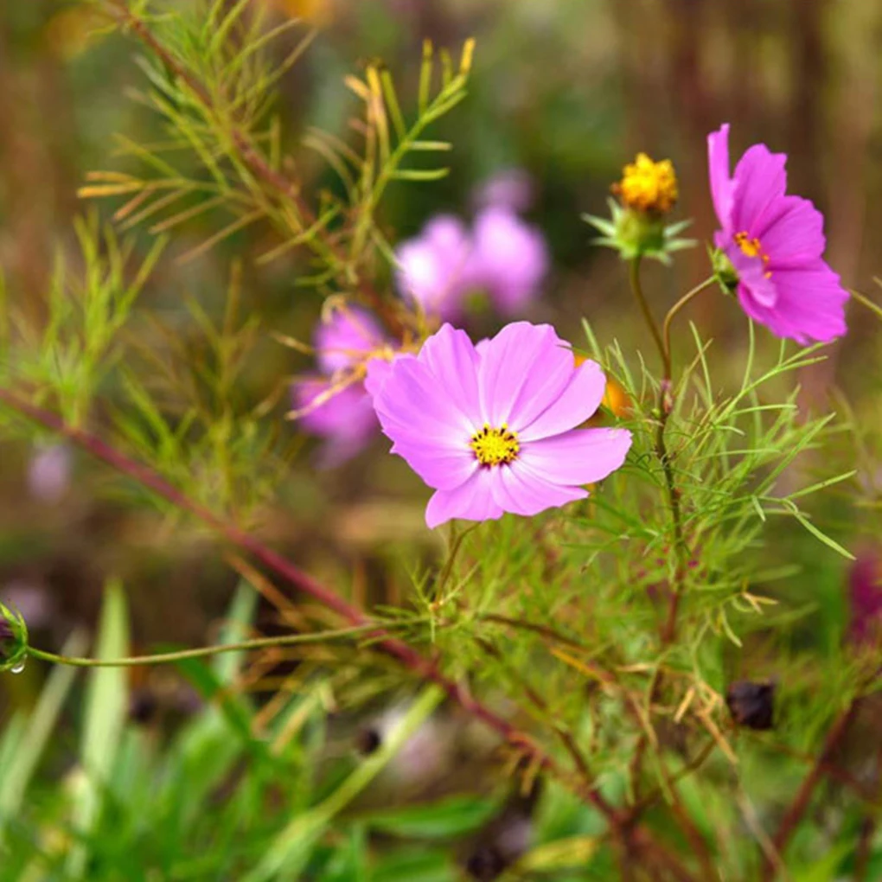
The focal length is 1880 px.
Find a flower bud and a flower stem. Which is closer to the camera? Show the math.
Flower bud: at (643, 213), depth ~ 56.2 cm
Flower stem: at (664, 448), depth ~ 49.2 cm
Comparison: 49.2 < 56.2
Closer: flower stem
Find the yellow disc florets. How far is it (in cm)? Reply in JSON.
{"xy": [648, 185], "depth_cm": 55.9}
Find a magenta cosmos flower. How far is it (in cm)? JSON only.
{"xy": [495, 423], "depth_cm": 51.1}
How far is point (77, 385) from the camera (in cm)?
68.5
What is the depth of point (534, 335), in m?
0.495
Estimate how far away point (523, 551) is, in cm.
60.5
